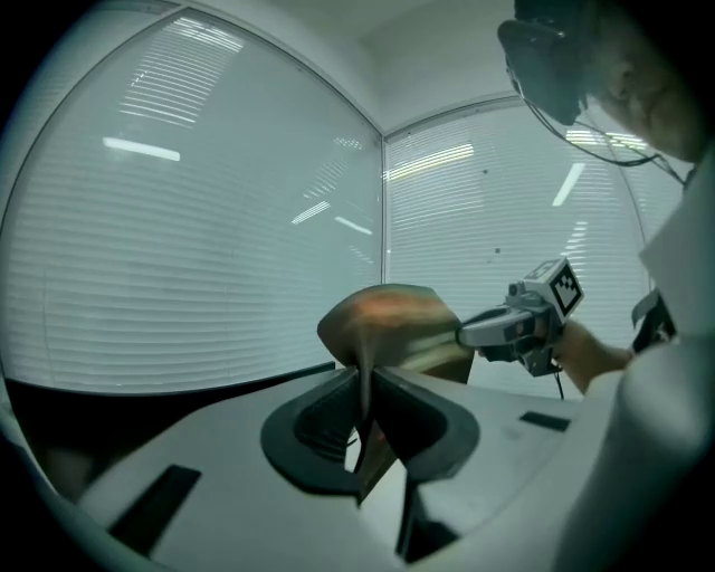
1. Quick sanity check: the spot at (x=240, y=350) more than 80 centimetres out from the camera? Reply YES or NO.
NO
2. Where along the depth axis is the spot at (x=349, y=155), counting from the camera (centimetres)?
About 64.5 centimetres from the camera.
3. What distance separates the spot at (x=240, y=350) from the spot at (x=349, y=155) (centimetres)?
roughly 83.2 centimetres
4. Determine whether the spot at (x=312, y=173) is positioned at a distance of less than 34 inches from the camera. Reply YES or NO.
YES
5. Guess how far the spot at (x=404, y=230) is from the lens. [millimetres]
Close to 768 millimetres.
